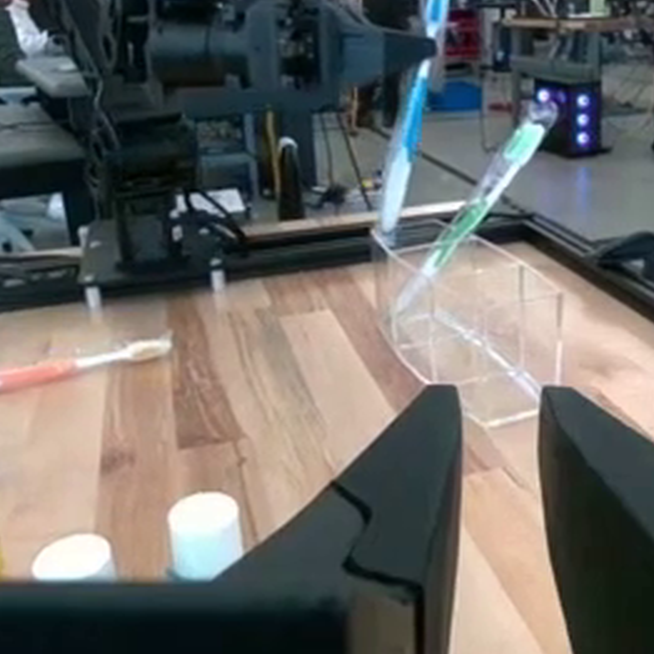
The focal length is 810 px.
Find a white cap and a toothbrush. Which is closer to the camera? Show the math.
White cap: pixel (203, 517), depth: about 26.1 cm
Toothbrush: pixel (36, 375), depth: about 57.5 cm
Compare the depths: 26.1 < 57.5
Closer to the camera: white cap
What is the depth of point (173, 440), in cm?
48.3
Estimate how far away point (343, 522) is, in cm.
6.8
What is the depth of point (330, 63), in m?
0.53
